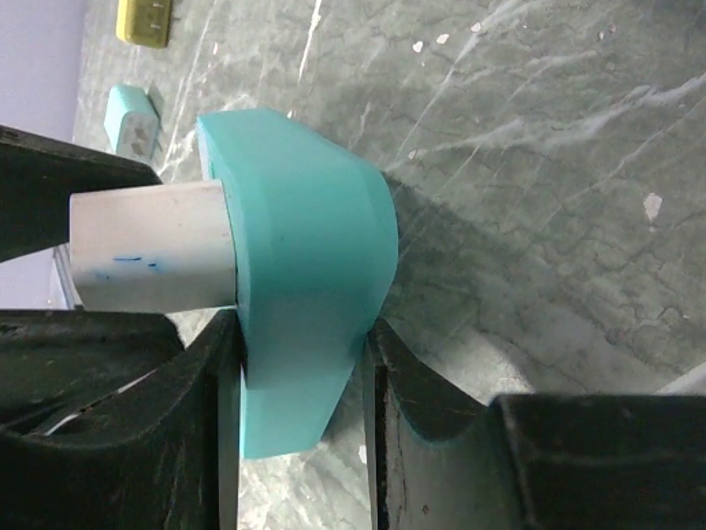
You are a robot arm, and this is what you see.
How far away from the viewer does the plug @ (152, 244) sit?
about 115 millimetres
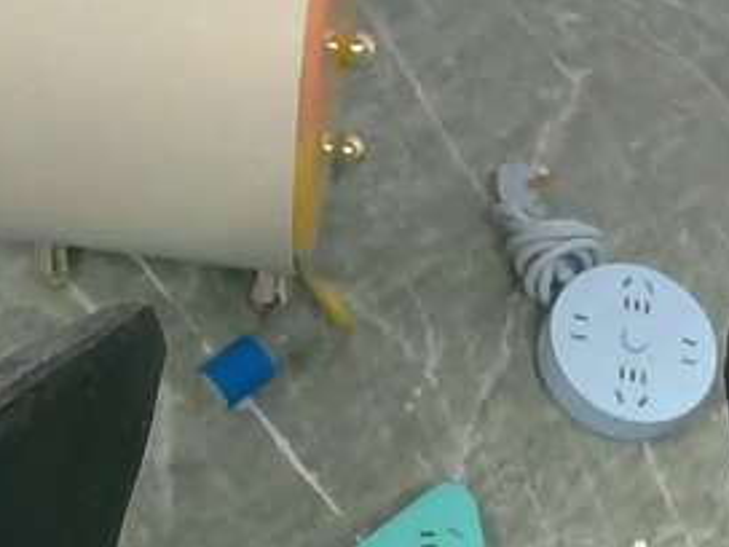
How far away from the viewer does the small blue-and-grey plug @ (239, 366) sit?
about 567 millimetres
